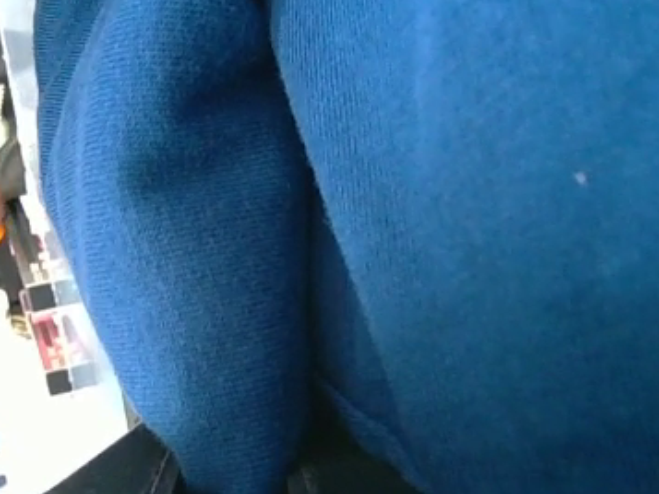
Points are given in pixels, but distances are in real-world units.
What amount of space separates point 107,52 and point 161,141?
0.013 metres

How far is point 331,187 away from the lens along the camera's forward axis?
92 mm

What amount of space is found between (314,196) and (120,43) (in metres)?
0.033

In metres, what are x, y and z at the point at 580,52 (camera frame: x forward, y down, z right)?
(0.070, -0.018, 0.022)

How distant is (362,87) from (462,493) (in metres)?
0.049

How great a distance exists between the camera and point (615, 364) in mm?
71

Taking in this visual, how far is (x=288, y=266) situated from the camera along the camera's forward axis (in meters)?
0.097

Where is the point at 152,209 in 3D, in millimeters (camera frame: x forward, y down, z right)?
(91, -5, -23)

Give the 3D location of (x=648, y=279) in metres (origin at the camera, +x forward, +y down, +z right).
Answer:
(0.068, 0.003, 0.028)

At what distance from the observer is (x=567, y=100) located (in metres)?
0.071

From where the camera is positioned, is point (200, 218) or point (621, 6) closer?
point (621, 6)

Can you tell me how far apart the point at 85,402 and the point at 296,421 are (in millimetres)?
642

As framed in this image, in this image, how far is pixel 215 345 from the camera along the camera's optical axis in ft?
0.302

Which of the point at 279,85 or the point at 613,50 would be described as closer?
the point at 613,50

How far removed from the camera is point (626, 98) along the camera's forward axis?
6.7 cm

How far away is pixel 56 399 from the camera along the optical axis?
788 millimetres

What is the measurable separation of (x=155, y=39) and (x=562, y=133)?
0.049 m

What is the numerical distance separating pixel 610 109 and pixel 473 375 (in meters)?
0.031

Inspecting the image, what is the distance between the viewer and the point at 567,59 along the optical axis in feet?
0.231

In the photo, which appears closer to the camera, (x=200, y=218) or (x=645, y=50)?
(x=645, y=50)

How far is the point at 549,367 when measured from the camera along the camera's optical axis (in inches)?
2.97
